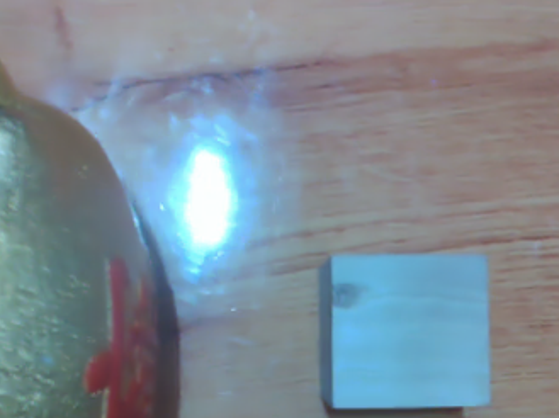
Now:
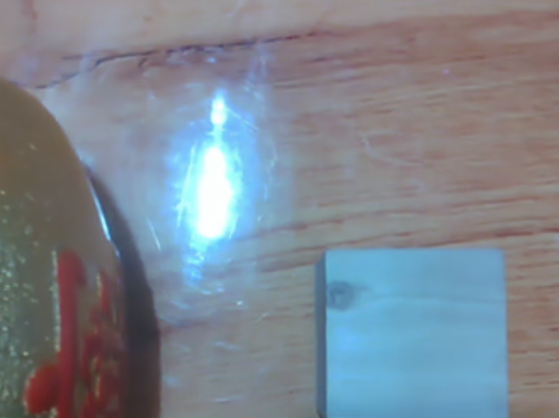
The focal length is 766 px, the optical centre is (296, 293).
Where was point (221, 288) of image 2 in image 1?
[235, 289]
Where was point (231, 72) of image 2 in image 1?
[246, 97]
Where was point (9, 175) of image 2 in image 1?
[69, 193]
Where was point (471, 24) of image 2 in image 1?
[458, 55]
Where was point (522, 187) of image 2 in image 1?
[503, 200]
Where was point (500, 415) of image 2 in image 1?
[484, 399]
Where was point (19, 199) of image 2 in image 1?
[77, 213]
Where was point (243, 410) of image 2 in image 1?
[255, 398]
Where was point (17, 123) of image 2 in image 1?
[70, 146]
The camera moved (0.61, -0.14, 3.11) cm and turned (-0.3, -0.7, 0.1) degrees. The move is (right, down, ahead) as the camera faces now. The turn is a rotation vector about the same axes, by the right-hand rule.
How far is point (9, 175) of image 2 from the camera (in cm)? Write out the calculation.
Same point in image 1: (69, 193)
Lens distortion: small
Corrected for the turn = (69, 193) rotated by (0.3, 0.7, -0.1) degrees = (79, 190)
Shift in x = 79 - 9 = 70 px
Pixels from centre = 79 - 296 = -217 px
Depth = (focal length * move right - pixels from centre * move ahead) / shift = (766 * 0.61 - (-217) * 3.11) / 70 = (467.26 - (-674.87)) / 70 = 1142.13 / 70 = 16.3 cm
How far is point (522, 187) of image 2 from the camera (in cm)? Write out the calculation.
Same point in image 1: (503, 200)
Lens distortion: small
Corrected for the turn = (503, 200) rotated by (0.3, 0.7, -0.1) degrees = (513, 195)
Shift in x = 513 - 522 = -9 px, too small to triangulate
Depth: about 26.3 cm
